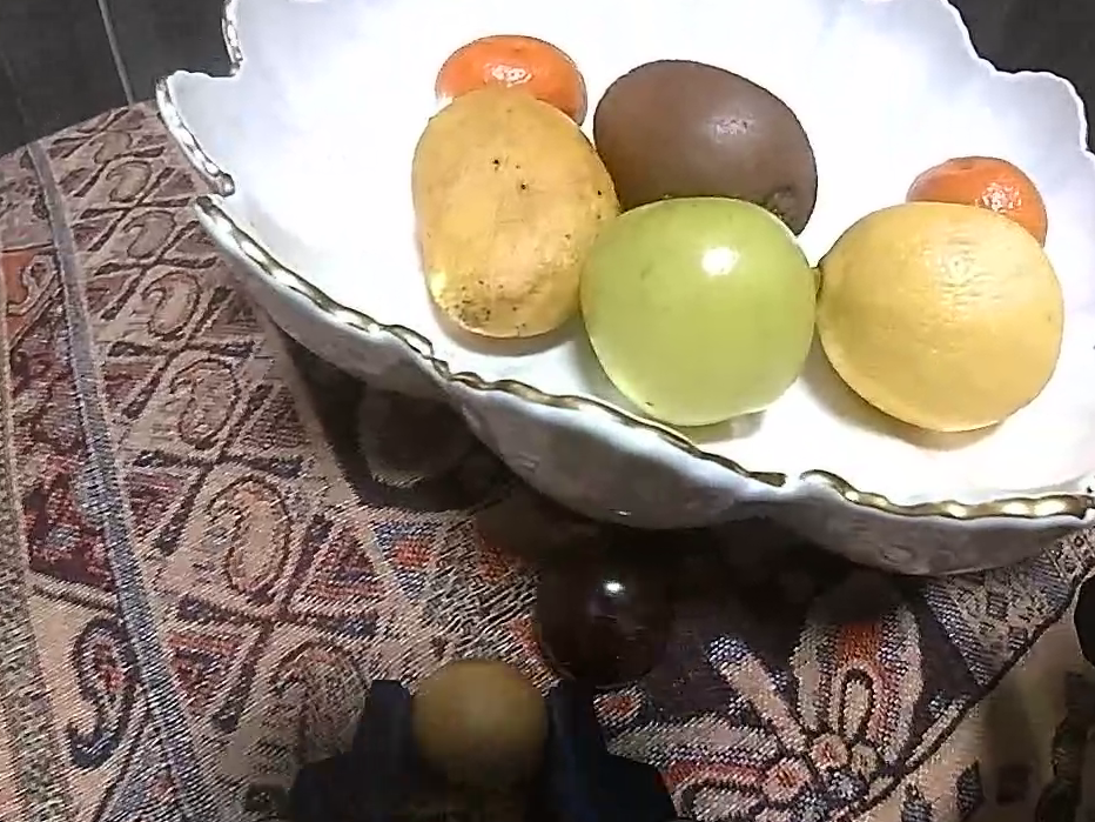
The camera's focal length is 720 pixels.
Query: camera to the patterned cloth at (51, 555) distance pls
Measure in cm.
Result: It's 14.2 cm away.
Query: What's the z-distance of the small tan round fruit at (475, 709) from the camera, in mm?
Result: Approximately 111 mm.
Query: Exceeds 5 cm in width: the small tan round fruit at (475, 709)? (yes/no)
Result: no
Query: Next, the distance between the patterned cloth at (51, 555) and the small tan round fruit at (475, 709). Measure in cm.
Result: That's roughly 10.2 cm.
